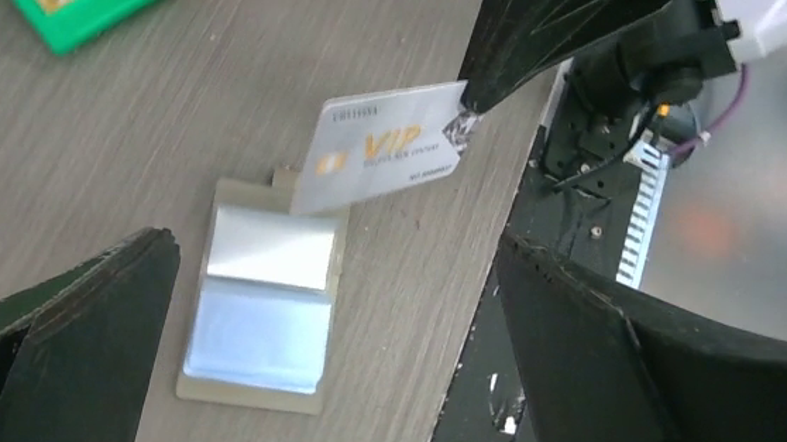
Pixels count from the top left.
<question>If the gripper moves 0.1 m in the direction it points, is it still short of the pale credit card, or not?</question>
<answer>no</answer>
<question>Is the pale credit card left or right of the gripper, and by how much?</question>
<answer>About 0.019 m right.</answer>
